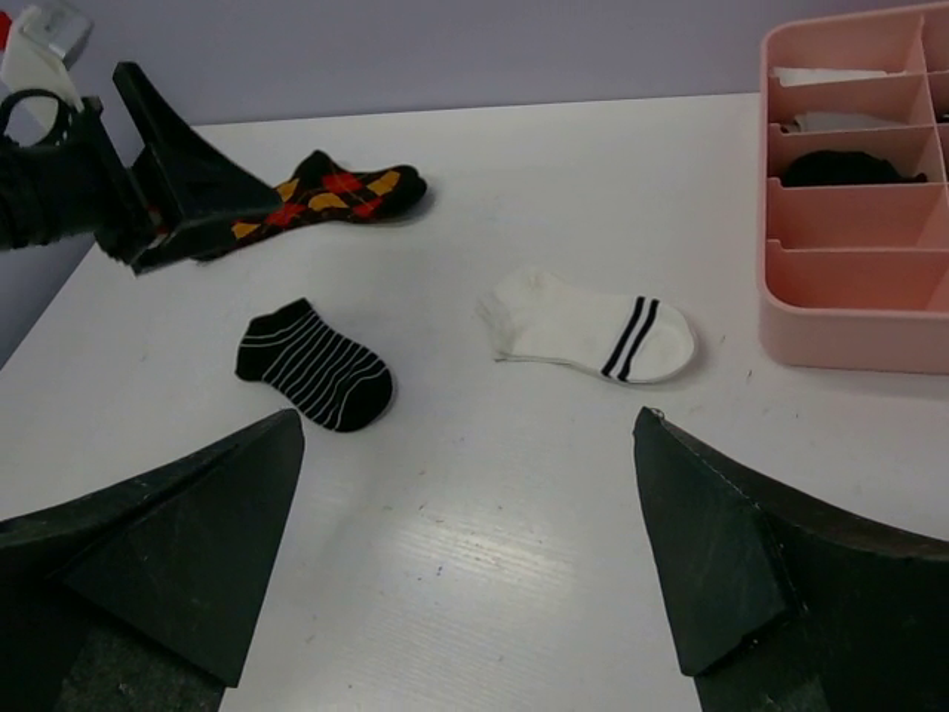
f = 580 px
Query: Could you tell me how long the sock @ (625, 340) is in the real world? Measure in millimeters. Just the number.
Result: 195
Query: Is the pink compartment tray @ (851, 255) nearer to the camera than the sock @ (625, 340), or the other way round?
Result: pink compartment tray
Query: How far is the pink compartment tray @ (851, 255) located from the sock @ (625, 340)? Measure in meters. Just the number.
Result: 0.170
